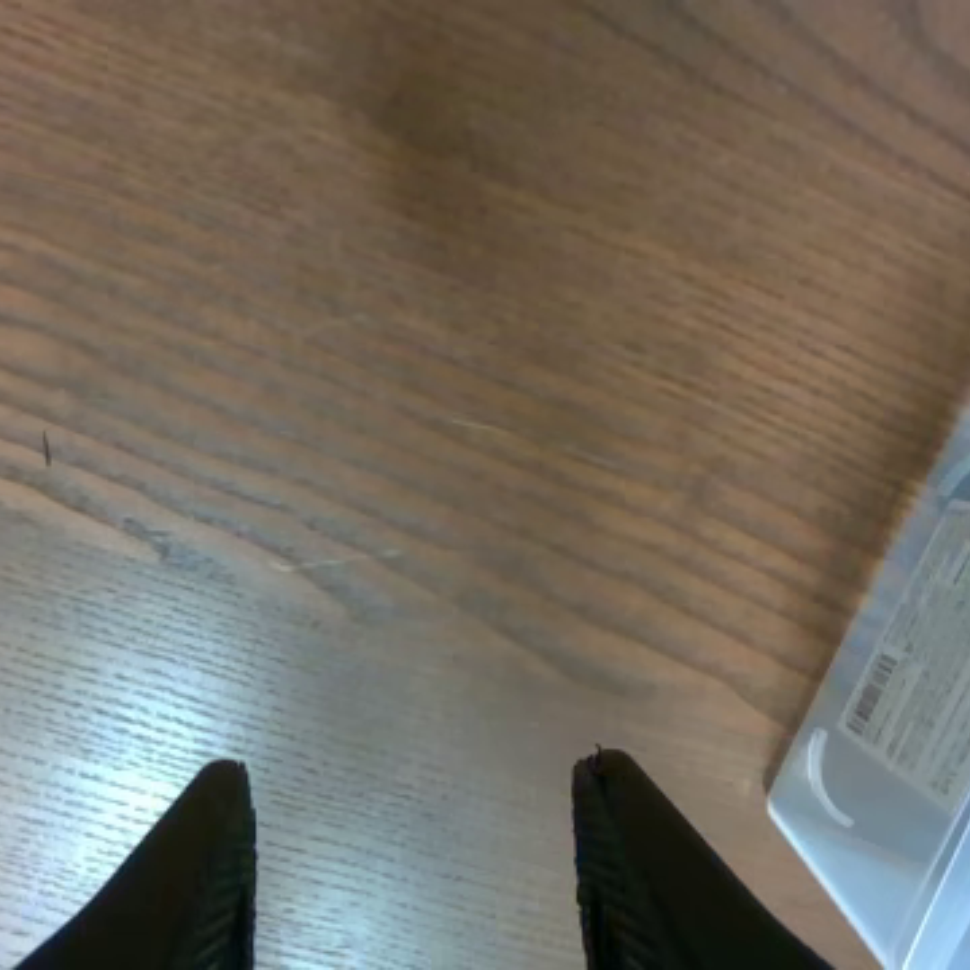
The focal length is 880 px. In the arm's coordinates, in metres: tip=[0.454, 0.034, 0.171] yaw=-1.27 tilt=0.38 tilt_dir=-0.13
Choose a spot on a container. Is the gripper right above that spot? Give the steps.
Container: at (957, 863)
Where the gripper would land: (359, 530)
Offset right in the image: about 0.137 m
Offset up in the image: about -0.069 m
Image right, in the arm's axes = (cos(yaw), sin(yaw)) = (cos(-1.27), sin(-1.27)) = (0.296, -0.955)
Image up, in the arm's axes = (-sin(yaw), cos(yaw)) = (0.955, 0.296)
Move = offset right * image right + offset up * image up = 0.137 * (0.296, -0.955) + (-0.069) * (0.955, 0.296) = (-0.025, -0.151) m
New position = tip + move = (0.454, 0.034) + (-0.025, -0.151) = (0.429, -0.117) m
Length of the move = sqrt((-0.025)^2 + (-0.151)^2) = 0.153 m
Lined up (within 0.02 m)? 0.153 >= 0.02, so no
